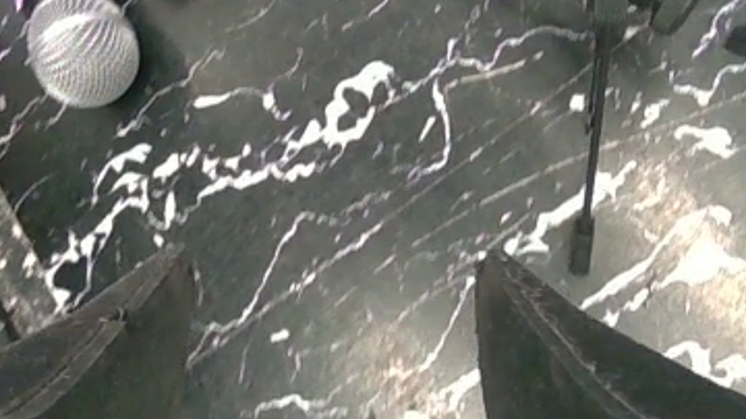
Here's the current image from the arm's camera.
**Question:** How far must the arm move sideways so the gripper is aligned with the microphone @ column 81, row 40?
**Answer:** Left by 0.116 m

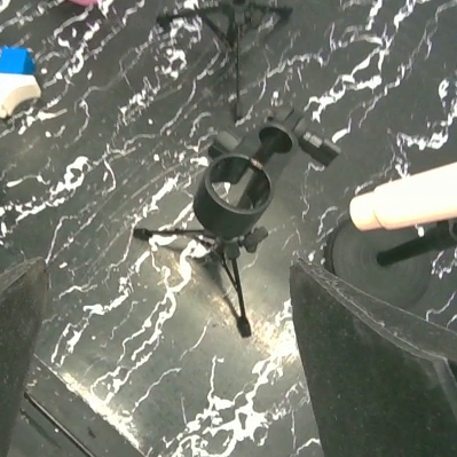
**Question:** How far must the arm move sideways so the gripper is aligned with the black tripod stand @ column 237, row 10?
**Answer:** Right by 0.075 m

